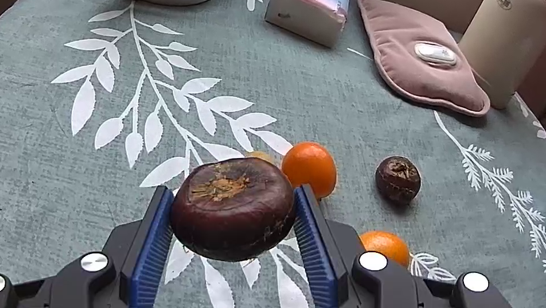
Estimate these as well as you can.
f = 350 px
Q: In image terms, which way, left or right, should the gripper shift to go from the dark brown fruit at x=397, y=177 over to the wrinkly dark fruit at x=231, y=211?
(a) left (b) right
A: (a) left
Q: If the image were flipped only top to bottom, which side of the wrinkly dark fruit at x=231, y=211 would the dark brown fruit at x=397, y=177 be on, right or left?
(a) right (b) left
A: (a) right
Q: Suppose a sound pulse were emitted from the camera. Which would it hit sooner, the dark brown fruit at x=397, y=177 or the wrinkly dark fruit at x=231, y=211?
(a) the wrinkly dark fruit (b) the dark brown fruit
A: (a) the wrinkly dark fruit
Q: If a point cloud filter discards everything beyond a cutoff distance, which of the wrinkly dark fruit at x=231, y=211 or the dark brown fruit at x=397, y=177 could survive while the other is cut?
(a) the dark brown fruit (b) the wrinkly dark fruit
A: (b) the wrinkly dark fruit
